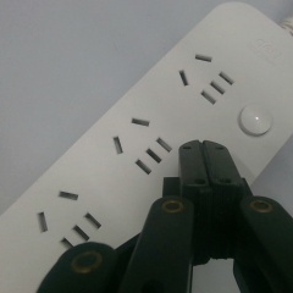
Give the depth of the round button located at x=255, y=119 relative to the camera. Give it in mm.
Seen from the camera, the round button located at x=255, y=119 lies at a depth of 116 mm.
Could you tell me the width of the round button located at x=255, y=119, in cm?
Measured across, the round button located at x=255, y=119 comes to 1.5 cm.
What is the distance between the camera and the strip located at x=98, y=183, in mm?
The strip located at x=98, y=183 has a depth from the camera of 108 mm.
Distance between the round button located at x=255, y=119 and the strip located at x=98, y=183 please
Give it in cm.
A straight line from the round button located at x=255, y=119 to the strip located at x=98, y=183 would be 7.3 cm long.
